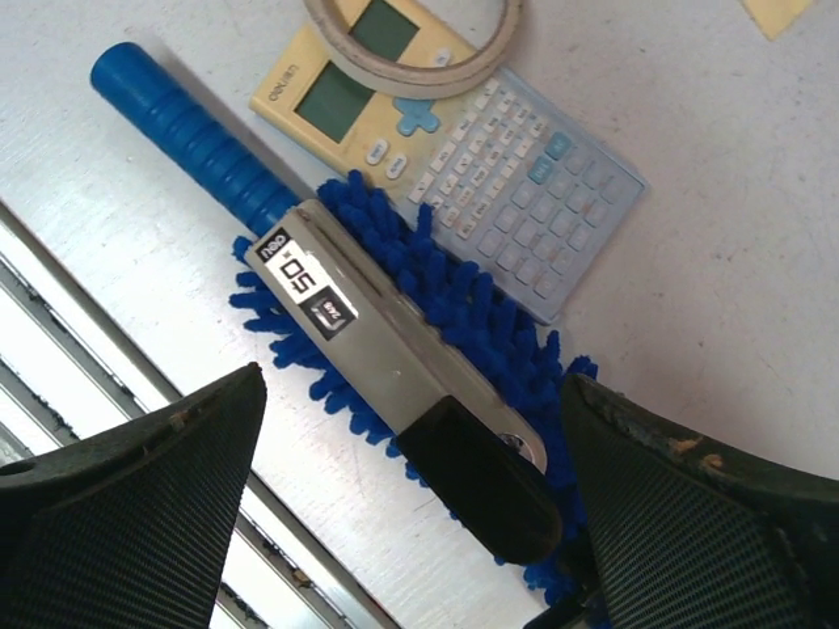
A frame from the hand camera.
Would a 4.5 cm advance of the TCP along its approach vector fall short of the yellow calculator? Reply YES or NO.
YES
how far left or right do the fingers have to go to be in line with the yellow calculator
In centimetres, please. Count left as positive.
-4.9
